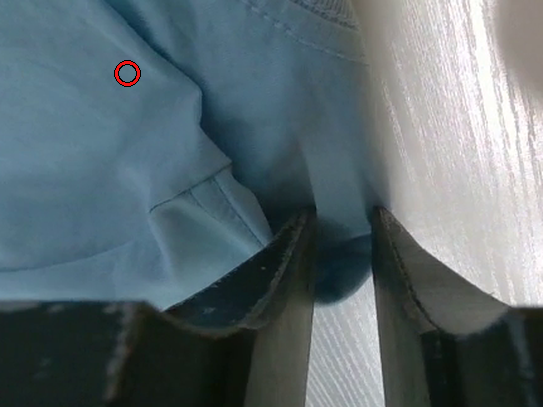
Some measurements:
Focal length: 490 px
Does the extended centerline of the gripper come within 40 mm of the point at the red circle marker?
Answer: No.
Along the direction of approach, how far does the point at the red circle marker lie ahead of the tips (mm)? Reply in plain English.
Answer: About 21 mm, forward only.
